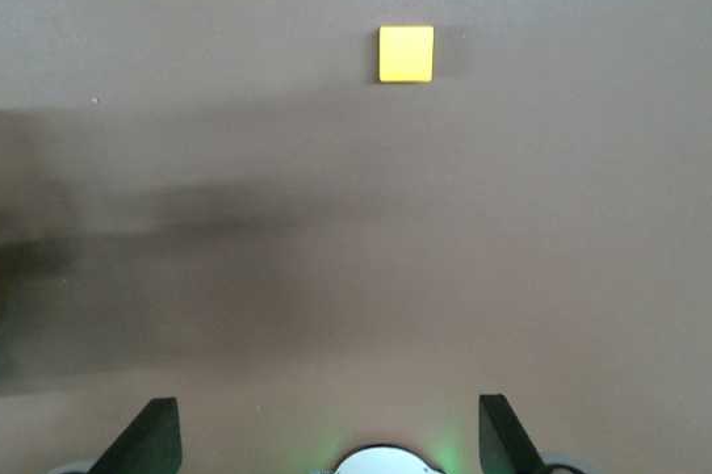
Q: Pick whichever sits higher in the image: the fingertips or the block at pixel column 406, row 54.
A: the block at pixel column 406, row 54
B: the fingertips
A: A
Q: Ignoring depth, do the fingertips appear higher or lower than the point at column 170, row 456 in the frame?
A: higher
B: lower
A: A
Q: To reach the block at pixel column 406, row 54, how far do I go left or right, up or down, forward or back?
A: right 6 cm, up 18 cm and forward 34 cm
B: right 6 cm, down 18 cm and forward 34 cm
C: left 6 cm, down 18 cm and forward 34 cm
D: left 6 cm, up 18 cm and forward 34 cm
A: A
